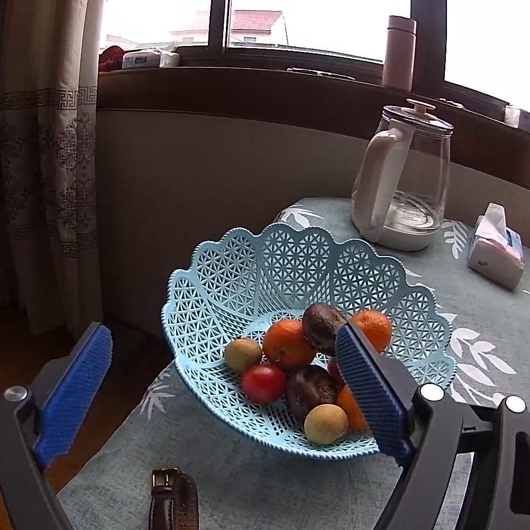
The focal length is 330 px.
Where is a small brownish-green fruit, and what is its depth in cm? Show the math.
Location: (243, 353)
Edges: (225, 362), (259, 345)
Apparent span = sqrt((259 - 225)**2 + (362 - 345)**2) = 38 px
True span ~ 2.6 cm
Depth = focal length * true span / apparent span = 330 * 2.6 / 38 = 22.6 cm
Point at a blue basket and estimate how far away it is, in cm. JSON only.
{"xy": [246, 281], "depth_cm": 28.4}
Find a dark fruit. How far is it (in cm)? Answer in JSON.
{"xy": [310, 386], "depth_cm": 18.2}
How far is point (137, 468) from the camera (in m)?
0.15
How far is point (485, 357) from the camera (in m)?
0.23
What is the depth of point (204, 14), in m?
0.74
